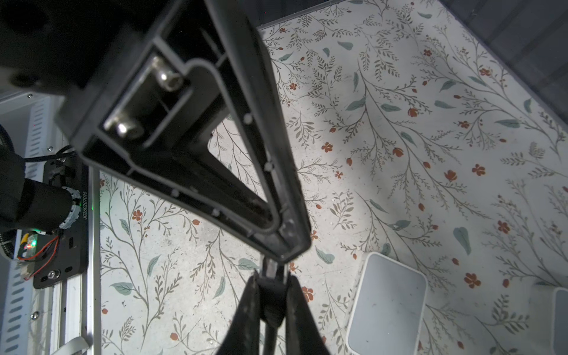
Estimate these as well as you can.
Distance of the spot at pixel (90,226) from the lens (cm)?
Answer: 31.2 cm
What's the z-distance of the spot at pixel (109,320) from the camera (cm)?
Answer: 26.5 cm
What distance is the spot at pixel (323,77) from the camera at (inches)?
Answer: 14.3 in
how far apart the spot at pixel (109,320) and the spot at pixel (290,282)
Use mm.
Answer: 320 mm
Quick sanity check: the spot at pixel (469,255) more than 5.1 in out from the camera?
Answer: yes
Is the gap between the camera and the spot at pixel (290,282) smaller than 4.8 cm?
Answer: no
